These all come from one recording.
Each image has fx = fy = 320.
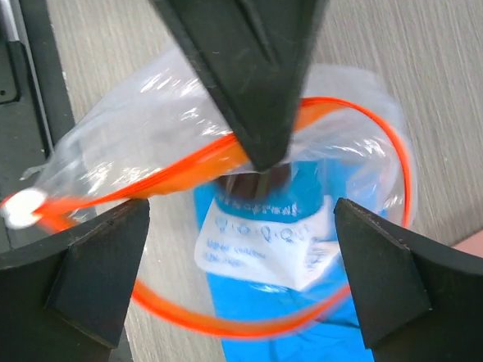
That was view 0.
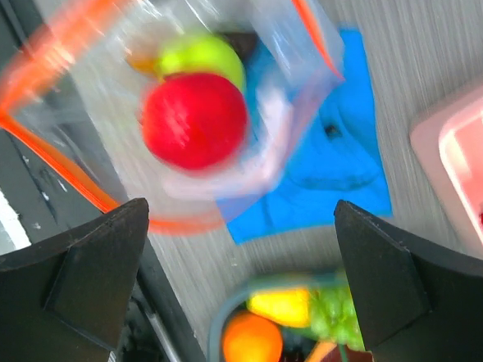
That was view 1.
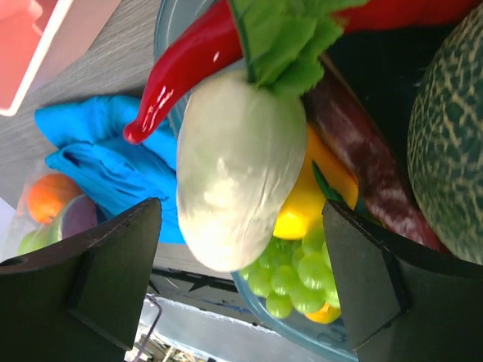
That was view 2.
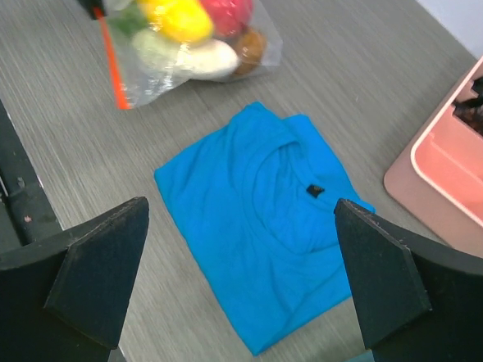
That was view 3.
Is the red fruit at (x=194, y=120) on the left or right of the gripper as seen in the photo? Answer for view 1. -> Left
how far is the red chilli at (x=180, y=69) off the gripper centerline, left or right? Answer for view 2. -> Left 0.021 meters
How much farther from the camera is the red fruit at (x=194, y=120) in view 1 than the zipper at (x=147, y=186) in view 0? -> 0.069 meters
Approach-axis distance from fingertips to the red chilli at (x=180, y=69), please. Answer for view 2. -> 0.019 meters
